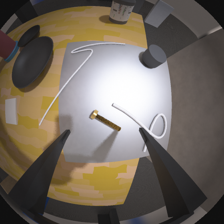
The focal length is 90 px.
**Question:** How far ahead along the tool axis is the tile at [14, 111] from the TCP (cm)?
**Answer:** Close to 2.8 cm.

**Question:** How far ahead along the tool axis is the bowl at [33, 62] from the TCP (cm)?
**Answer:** Close to 8.3 cm.

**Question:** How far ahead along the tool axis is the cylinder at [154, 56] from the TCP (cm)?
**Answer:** Close to 8.4 cm.

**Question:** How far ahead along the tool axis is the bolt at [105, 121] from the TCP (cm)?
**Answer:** Close to 4.2 cm.

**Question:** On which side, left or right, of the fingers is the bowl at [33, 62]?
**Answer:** It's left for the bowl at [33, 62].

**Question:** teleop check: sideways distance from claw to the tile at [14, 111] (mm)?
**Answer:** 260 mm to the left.

